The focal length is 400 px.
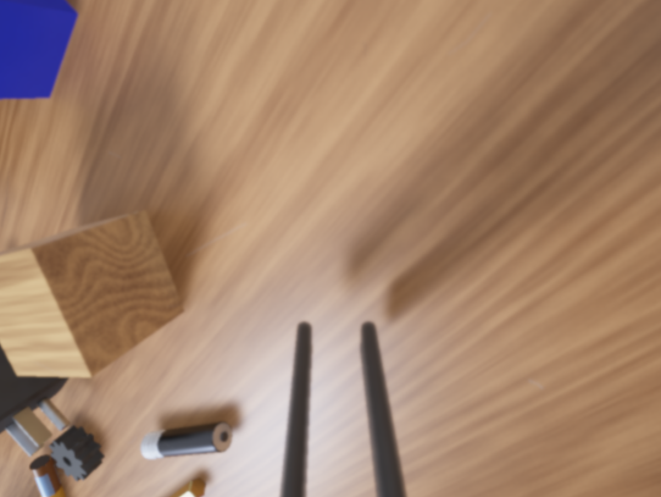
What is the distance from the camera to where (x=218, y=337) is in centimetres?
13.8

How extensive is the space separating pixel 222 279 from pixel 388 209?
6.0cm

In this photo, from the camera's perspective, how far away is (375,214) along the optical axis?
0.333ft

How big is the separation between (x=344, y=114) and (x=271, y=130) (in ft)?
0.07

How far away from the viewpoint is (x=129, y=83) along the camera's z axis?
0.12 meters

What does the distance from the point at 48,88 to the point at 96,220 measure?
0.147 ft

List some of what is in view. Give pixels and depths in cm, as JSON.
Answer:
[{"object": "block", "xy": [77, 296], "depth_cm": 10.6}, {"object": "battery", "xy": [188, 441], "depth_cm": 15.0}, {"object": "gear", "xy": [77, 452], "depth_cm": 18.9}]

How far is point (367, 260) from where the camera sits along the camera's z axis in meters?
0.11

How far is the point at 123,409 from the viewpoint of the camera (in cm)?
17.7

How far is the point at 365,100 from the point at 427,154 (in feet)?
0.06

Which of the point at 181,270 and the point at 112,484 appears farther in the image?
the point at 112,484

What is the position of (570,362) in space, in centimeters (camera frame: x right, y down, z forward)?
(5.7, 2.7, 9.6)

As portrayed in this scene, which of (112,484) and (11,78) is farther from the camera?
(112,484)

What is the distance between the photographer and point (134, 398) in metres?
0.17

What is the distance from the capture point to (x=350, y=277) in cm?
11.0

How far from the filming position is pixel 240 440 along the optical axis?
0.502 ft

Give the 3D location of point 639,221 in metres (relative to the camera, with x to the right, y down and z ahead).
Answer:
(0.062, -0.005, 0.082)
